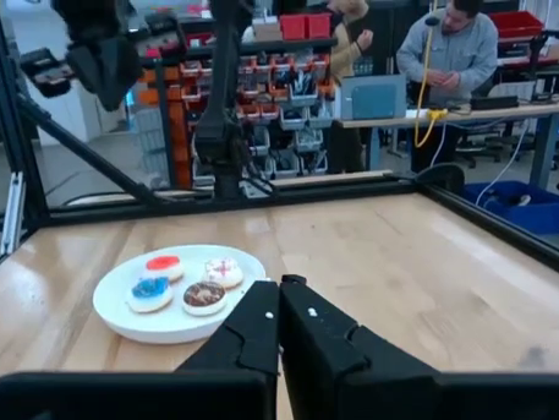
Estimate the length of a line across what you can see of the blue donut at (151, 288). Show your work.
Actual size: about 3.9 cm
Edge pixels: (132, 289), (167, 286)
Size in pixels = sqrt((167 - 132)^2 + (289 - 286)^2) = 35 px
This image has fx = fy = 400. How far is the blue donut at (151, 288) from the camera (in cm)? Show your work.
Distance = focal length * actual size / size in pixels = 400 * 3.9 / 35 = 44.6 cm
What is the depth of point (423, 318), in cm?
39.1
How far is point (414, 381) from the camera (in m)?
0.04
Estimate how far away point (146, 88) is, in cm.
262.0
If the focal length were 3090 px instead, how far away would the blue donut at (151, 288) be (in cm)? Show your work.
Distance = focal length * actual size / size in pixels = 3090 * 3.9 / 35 = 344.3 cm
